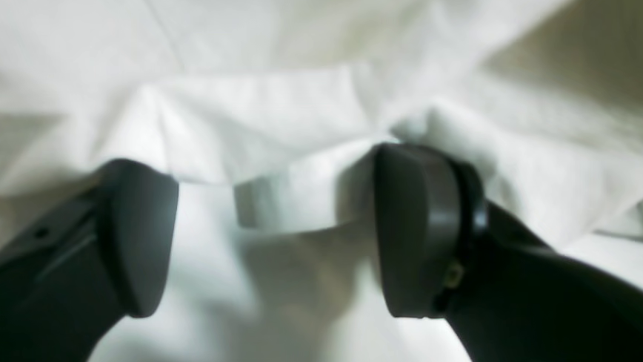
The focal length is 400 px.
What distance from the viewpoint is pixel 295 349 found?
0.346 feet

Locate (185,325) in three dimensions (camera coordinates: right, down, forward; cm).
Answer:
(-3.6, 3.8, 10.2)

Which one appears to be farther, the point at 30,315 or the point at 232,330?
the point at 232,330

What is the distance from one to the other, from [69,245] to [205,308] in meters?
0.04

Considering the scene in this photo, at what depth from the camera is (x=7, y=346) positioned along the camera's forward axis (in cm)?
5.7

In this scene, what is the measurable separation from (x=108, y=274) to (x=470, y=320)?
74 mm

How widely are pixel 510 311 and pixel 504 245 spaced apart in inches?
0.47

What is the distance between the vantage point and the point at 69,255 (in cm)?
6.7

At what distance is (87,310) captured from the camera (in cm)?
7.3

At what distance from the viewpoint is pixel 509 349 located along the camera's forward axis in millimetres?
74

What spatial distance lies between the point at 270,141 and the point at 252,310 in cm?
4.6

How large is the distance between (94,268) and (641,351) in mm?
87

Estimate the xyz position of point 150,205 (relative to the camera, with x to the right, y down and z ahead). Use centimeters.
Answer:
(-3.9, 0.6, 8.8)

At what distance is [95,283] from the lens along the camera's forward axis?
0.07m

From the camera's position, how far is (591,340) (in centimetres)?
6.0

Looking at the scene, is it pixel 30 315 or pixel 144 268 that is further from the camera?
pixel 144 268

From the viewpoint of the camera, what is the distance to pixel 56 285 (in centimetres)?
6.5

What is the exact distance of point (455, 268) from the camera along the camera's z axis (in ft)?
0.27

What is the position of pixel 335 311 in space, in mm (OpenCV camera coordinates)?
(4, 36, 111)
